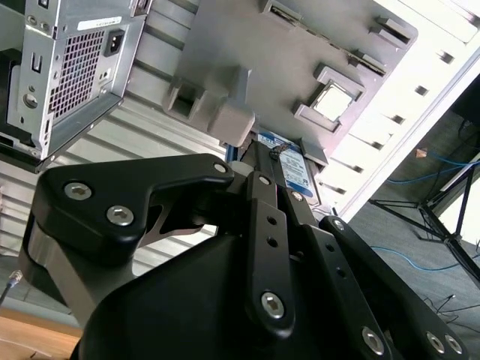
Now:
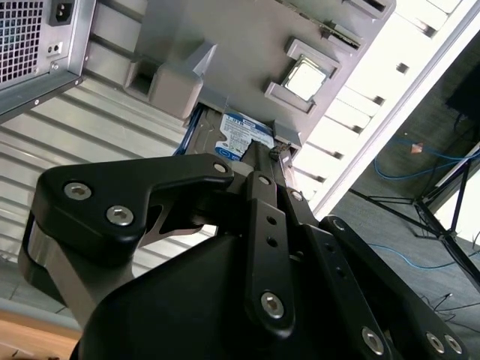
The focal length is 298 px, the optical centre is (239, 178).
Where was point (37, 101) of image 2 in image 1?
[92, 125]
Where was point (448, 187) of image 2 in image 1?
[452, 191]
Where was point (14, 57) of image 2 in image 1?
[77, 88]
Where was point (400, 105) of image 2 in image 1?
[419, 124]
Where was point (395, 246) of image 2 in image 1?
[399, 248]
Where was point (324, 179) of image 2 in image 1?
[344, 191]
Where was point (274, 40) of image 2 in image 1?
[305, 67]
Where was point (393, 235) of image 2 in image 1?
[397, 238]
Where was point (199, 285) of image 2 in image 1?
on the gripper
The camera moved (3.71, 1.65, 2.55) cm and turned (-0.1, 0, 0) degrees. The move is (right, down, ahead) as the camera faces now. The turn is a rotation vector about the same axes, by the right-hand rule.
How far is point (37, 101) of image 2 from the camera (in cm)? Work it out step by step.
Same point in image 1: (92, 125)
Lens distortion: small
With the camera's turn undone = (92, 125) rotated by (0.1, 0, 0) degrees = (92, 124)
Disparity in x = 92 - 37 = 55 px
Pixels from centre = 92 - 239 = -147 px
Depth = (focal length * move right - pixels from centre * move ahead) / disparity = (298 * 3.71 - (-147) * 2.55) / 55 = (1105.58 - (-374.85)) / 55 = 1480.43 / 55 = 26.9 cm
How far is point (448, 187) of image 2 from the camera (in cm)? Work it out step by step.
Same point in image 1: (452, 191)
Lens distortion: small
With the camera's turn undone = (452, 191) rotated by (0.1, 0, 0) degrees = (452, 190)
Disparity in x = 452 - 448 = 4 px, too small to triangulate
Depth by eye ≈ 122.3 cm
